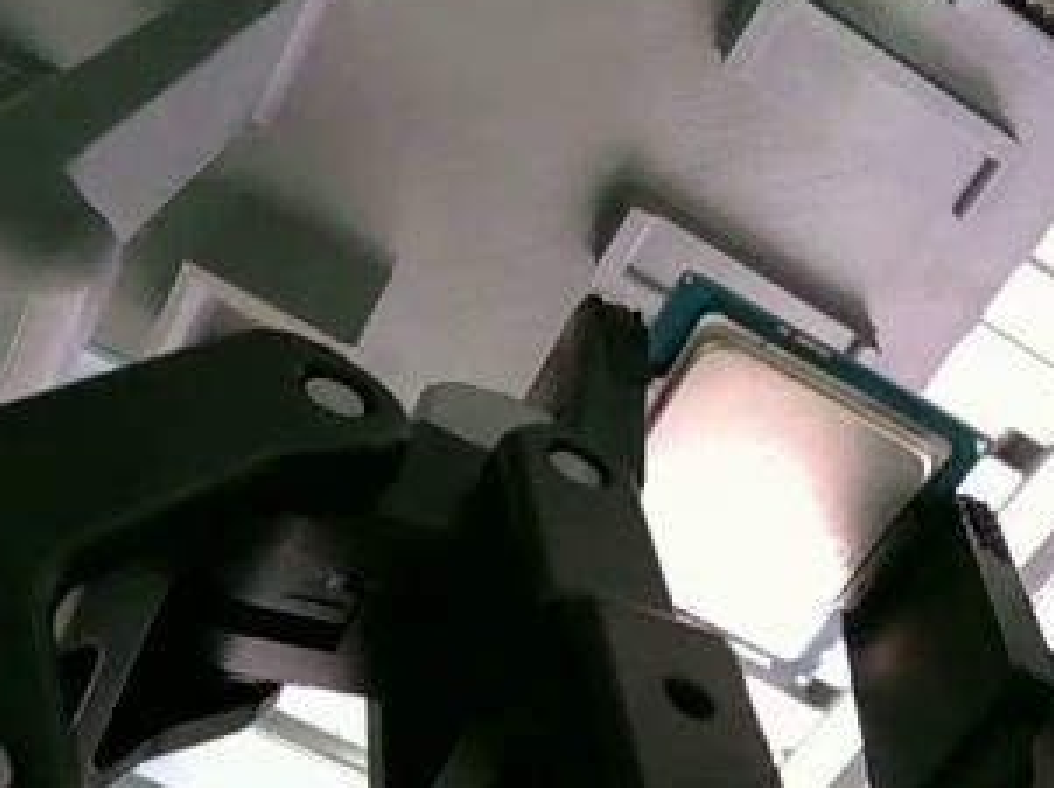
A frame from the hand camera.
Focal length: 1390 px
- gripper opening for the grey fixture block at (919, 131): 1.7 centimetres
- the grey fixture block at (919, 131) distance from lens: 25.9 centimetres
